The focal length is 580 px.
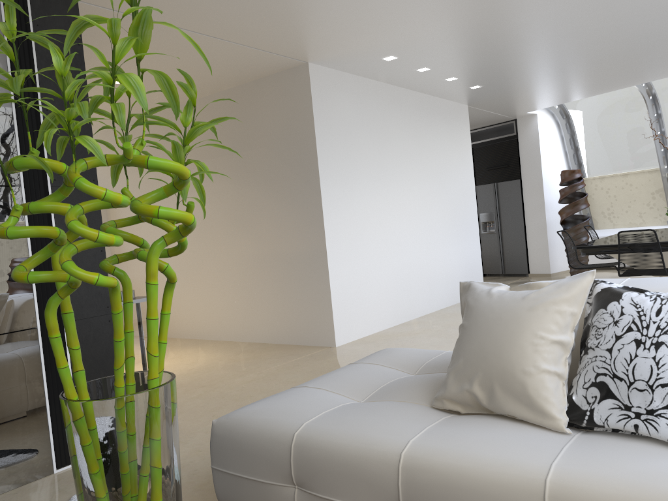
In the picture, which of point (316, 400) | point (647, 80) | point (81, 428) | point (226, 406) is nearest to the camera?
point (81, 428)

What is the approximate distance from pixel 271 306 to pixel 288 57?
2635 millimetres

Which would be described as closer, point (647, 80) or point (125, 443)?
point (125, 443)

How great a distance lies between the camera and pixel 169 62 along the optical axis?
540 centimetres

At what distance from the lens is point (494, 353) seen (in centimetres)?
201

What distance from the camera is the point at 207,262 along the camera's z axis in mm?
7013

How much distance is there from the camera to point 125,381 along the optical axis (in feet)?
3.75

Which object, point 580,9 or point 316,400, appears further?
point 580,9

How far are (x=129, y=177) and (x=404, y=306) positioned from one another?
4.07 meters

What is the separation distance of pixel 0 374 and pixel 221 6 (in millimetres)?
2878

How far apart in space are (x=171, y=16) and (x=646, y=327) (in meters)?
3.91

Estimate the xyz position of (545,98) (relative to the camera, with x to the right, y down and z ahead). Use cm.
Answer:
(325, -234, 892)

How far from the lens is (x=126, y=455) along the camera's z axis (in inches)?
38.7

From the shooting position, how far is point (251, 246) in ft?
21.5

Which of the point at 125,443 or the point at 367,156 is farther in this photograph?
the point at 367,156

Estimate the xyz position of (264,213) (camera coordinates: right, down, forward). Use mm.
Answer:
(-765, -406, 6371)

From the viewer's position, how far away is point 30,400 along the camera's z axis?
123 inches

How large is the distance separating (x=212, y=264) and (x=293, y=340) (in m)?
1.47

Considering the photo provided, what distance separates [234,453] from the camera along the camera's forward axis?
90.1 inches

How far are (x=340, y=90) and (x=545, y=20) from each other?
6.98ft

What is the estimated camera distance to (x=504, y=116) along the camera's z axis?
1016cm

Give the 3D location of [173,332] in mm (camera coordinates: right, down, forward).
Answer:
(-2087, 1067, 7539)

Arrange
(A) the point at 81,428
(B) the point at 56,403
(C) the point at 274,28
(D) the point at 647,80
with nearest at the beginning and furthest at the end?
(A) the point at 81,428 → (B) the point at 56,403 → (C) the point at 274,28 → (D) the point at 647,80
